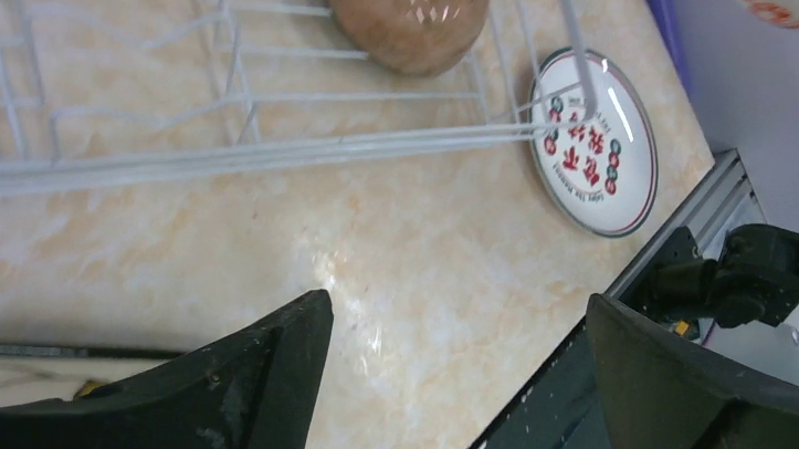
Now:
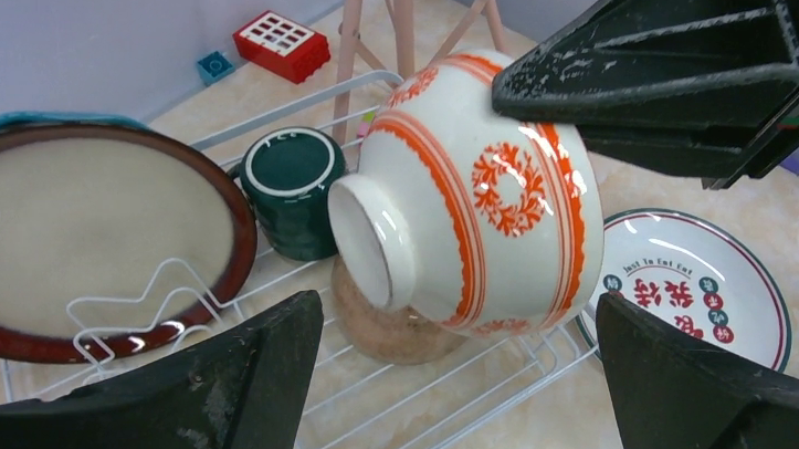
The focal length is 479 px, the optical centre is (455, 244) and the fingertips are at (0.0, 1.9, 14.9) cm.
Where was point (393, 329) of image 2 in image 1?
[405, 11]
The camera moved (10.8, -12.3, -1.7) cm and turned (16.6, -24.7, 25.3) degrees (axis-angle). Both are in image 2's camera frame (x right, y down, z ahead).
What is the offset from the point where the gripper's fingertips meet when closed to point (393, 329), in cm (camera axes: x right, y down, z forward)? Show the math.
Match in image 1: (405, 11)
Lens distortion: small
Corrected for the turn = (405, 11) rotated by (-16.6, 24.7, -25.3) degrees = (546, 157)
Shift in y = 157 - 329 = -172 px
Pixels from centre = 157 - 244 = -87 px
Depth = (focal length · move down - pixels from centre · move ahead) / shift = (479 · (-12.3) - (-87) · (-1.7)) / (-172) = (-5891.7 - 147.9) / (-172) = -6039.6 / (-172) = 35.1 cm
Right of the camera = (x - centre x) · depth / focal length = (393 - 455) · 35.1 / 479 = -4.5 cm
Down from the camera = (y - centre y) · depth / focal length = (329 - 244) · 35.1 / 479 = 6.2 cm
From the fingertips = (right, down, depth) - fingertips = (-4.5, 6.2, 35.1) - (0.0, 1.9, 14.9) = (-4.5, 4.3, 20.2) cm
Is that point where the fingertips would close? no
